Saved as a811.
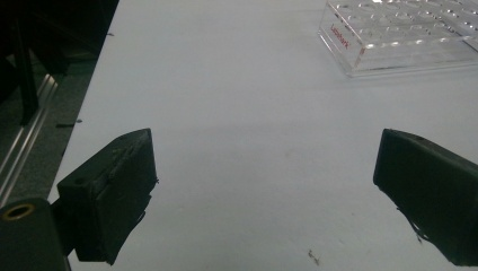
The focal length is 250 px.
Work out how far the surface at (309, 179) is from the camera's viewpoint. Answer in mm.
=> Approx. 162 mm.
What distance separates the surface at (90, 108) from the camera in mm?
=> Approx. 198 mm.
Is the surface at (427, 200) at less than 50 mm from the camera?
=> No.
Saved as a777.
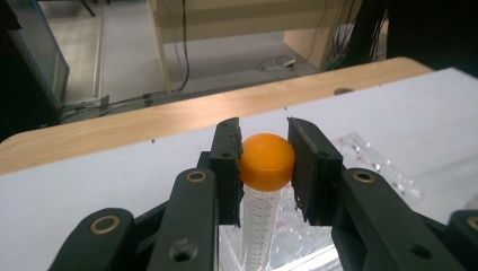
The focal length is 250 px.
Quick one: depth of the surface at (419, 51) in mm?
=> Approx. 1172 mm.
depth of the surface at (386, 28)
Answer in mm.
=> Approx. 1403 mm.
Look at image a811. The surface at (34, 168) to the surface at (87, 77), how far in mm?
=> Approx. 513 mm.
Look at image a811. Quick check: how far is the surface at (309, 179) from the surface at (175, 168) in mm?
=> Approx. 90 mm.
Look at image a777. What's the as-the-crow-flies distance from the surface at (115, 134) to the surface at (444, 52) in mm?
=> Approx. 1331 mm.
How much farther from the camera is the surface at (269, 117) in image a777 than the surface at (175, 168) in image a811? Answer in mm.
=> 199 mm.
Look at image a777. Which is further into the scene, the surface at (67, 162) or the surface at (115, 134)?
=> The surface at (115, 134).
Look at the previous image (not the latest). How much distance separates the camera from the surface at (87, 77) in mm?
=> Approx. 1202 mm.
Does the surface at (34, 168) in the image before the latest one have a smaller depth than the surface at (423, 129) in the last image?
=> No.
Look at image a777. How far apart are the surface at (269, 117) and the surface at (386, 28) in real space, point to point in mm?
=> Approx. 1442 mm.
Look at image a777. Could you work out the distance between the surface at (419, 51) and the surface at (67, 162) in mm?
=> Approx. 1463 mm.
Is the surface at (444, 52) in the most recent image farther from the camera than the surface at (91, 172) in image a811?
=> Yes.
